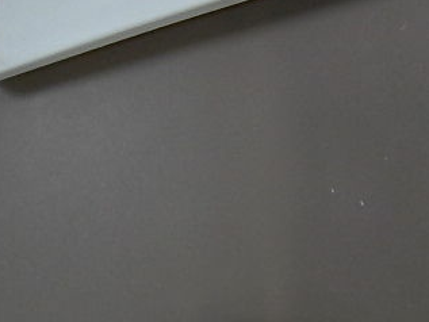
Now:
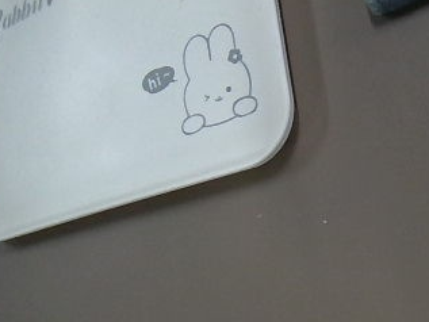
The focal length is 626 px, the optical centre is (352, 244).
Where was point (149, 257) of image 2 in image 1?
[216, 95]
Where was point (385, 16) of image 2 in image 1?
out of view
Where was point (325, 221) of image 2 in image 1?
out of view
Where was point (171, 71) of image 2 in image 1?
out of view
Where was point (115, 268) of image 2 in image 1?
[160, 112]
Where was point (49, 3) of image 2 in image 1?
out of view
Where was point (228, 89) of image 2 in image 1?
out of view
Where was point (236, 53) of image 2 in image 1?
out of view
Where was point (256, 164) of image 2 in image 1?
out of view
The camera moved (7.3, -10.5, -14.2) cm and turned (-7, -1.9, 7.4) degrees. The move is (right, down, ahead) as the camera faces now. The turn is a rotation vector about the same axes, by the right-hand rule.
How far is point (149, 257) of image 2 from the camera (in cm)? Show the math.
Same point in image 1: (216, 95)
Lens distortion: small
Without the rotation = (216, 95) rotated by (7, 1.9, -7.4) degrees = (210, 31)
Disparity in y = 31 - 257 = -226 px
Pixels from centre = 31 - 244 = -213 px
Depth = (focal length * move down - pixels from centre * move ahead) / disparity = (626 * (-10.5) - (-213) * (-14.2)) / (-226) = (-6573 - 3024.6) / (-226) = -9597.6 / (-226) = 42.5 cm
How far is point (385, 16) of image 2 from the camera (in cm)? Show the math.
Same point in image 1: out of view, so can't triangulate
Estimated depth: about 35.0 cm
